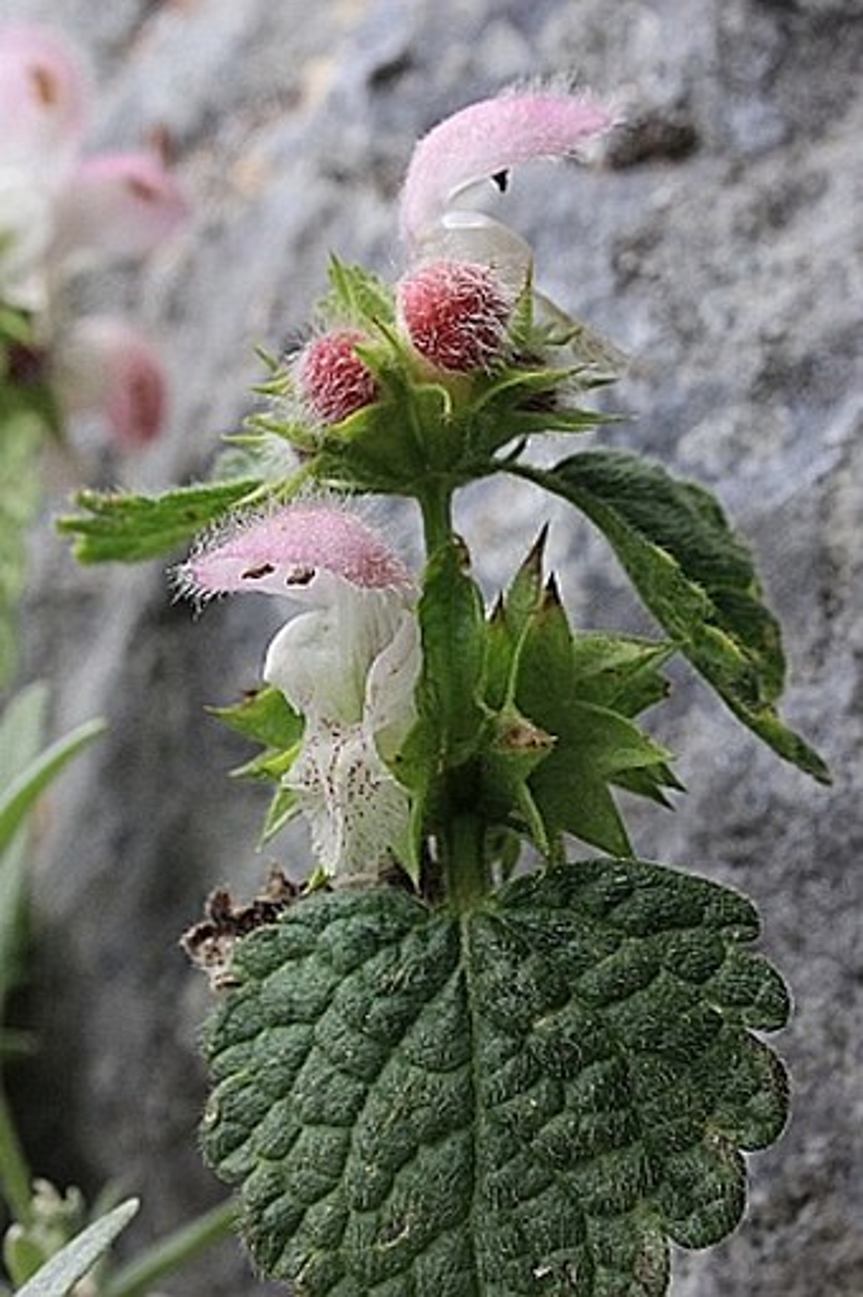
The estimated distance from point (696,1062) to the hairy flower bud near (455,313) is 47 mm.
Between the green leaf near (689,582) and point (859,501), the nearer to the camera turns out to be the green leaf near (689,582).
The hairy flower bud near (455,313) lies at roughly 185 mm from the camera.
For point (752,242) versus point (696,1062), closer to the camera is point (696,1062).
Point (859,501) lies at a distance from the green leaf near (689,582) of about 56 mm.
